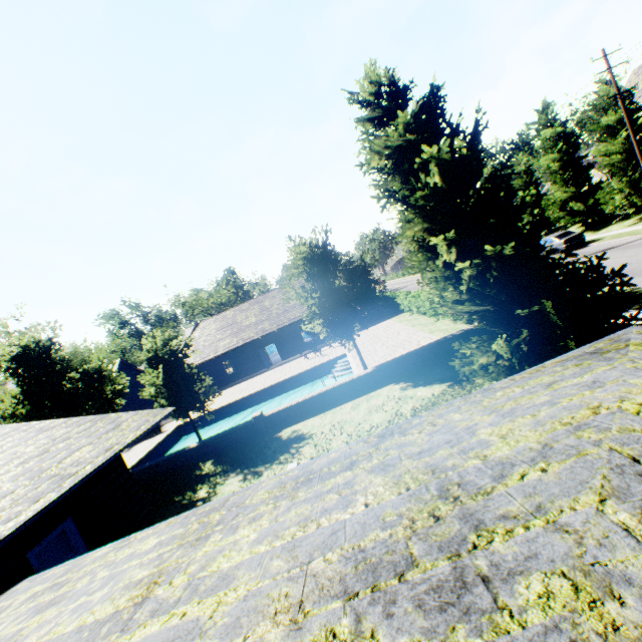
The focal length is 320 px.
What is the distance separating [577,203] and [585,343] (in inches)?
1125

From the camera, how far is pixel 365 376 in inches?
576

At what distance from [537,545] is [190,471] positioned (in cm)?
1554

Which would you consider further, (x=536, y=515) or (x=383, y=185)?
(x=383, y=185)

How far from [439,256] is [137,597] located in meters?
8.70

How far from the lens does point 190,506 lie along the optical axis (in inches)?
433

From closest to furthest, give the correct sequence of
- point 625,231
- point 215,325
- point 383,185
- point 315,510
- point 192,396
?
point 315,510
point 383,185
point 192,396
point 625,231
point 215,325

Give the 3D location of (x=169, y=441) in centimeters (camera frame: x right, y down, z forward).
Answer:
(-1113, 886, 2352)

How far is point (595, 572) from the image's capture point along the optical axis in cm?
110

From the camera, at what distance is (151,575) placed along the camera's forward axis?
2.58 m

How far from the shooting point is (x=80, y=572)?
3.43 m

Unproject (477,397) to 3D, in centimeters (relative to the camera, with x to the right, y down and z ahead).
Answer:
(174, 85, 356)

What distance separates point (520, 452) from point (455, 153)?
874cm

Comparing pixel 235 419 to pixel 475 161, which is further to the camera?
pixel 235 419

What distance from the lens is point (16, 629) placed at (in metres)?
2.66

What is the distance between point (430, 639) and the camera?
1105mm

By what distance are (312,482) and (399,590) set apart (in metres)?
1.87

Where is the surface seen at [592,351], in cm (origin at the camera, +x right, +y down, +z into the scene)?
(293, 33, 346)

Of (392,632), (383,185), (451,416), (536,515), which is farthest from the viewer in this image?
(383,185)

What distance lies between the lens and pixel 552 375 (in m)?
3.25

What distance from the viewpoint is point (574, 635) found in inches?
37.0

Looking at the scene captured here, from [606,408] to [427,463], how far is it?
124 cm

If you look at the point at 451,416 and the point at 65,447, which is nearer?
the point at 451,416
